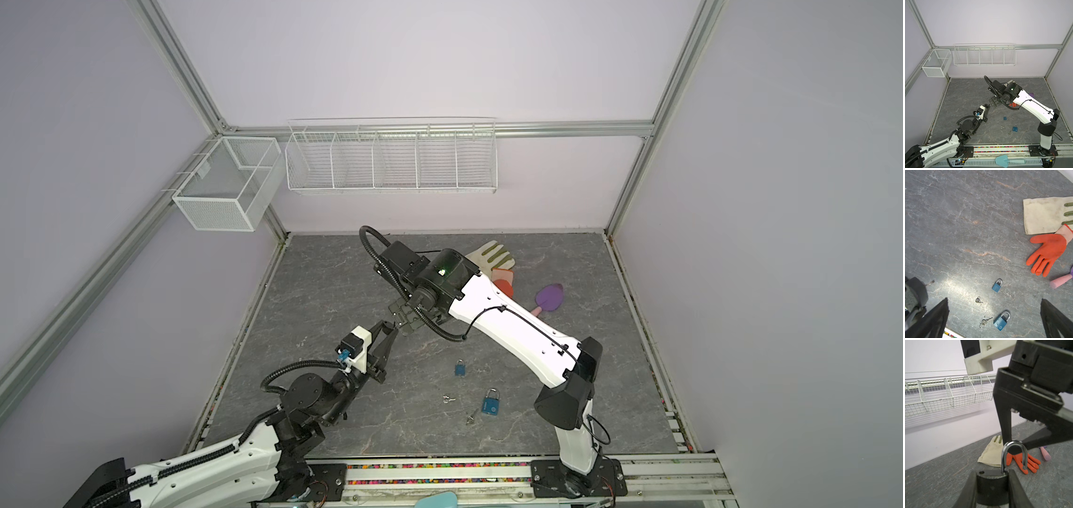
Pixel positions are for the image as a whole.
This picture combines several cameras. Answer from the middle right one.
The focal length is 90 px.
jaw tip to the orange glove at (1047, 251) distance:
333 mm.
